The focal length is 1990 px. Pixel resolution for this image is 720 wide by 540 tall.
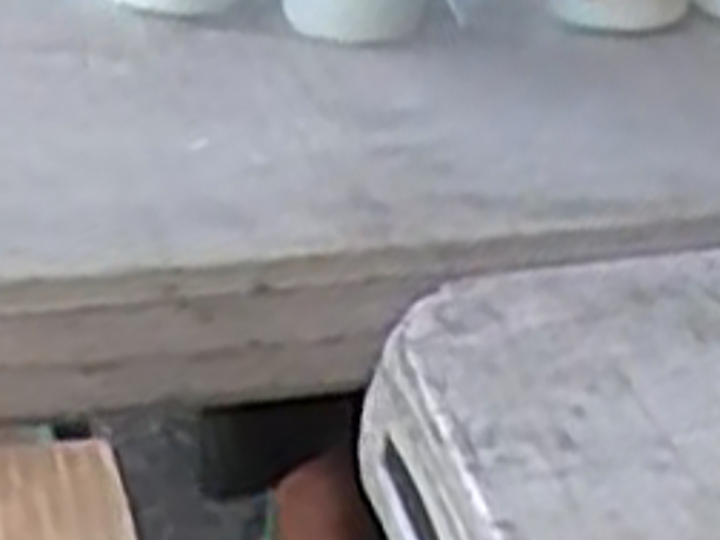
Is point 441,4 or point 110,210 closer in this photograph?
point 110,210

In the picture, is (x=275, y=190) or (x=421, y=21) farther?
(x=421, y=21)

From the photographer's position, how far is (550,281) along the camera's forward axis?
1.771ft

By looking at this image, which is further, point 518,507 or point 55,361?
point 55,361

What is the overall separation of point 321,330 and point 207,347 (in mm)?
32

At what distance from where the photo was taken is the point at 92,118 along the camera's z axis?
597 mm

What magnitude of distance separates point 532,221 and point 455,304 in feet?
0.17

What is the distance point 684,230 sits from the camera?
56.5 centimetres

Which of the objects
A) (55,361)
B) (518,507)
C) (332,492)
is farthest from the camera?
(332,492)

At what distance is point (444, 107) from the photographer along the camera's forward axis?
603 mm

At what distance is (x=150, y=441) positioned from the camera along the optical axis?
1574 millimetres

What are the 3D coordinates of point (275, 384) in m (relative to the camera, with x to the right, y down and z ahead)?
(-0.024, 0.032, 0.562)

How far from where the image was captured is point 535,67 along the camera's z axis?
2.119 feet

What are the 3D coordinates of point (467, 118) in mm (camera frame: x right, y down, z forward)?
(32, -46, 599)

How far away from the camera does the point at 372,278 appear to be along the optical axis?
546 millimetres

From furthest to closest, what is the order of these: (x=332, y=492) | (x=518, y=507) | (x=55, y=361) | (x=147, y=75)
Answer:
(x=332, y=492) → (x=147, y=75) → (x=55, y=361) → (x=518, y=507)

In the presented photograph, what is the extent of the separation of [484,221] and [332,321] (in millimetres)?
52

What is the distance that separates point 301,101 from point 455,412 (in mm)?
154

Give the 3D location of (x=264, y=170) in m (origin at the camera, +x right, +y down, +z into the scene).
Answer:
(-0.027, -0.029, 0.569)

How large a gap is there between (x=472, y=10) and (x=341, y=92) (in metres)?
0.06

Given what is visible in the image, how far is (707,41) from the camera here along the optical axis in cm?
65.2

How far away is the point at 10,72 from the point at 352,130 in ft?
0.36

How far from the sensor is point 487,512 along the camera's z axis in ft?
1.49
